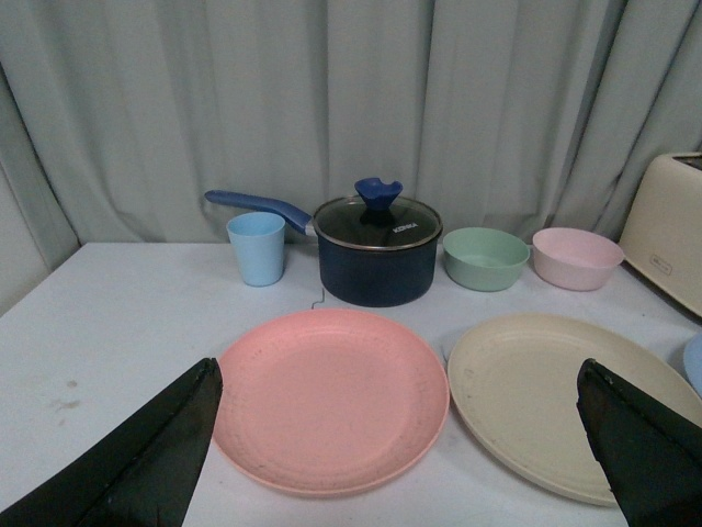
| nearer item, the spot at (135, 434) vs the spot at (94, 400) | spot at (135, 434) |
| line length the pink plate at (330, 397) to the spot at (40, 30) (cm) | 53.6 |
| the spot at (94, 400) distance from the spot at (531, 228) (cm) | 62.3 |
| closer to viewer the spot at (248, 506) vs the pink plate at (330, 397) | spot at (248, 506) |
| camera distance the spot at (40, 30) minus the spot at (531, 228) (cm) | -17.6 |
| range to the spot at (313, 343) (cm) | 49.5 |
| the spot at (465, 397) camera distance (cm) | 41.2 |
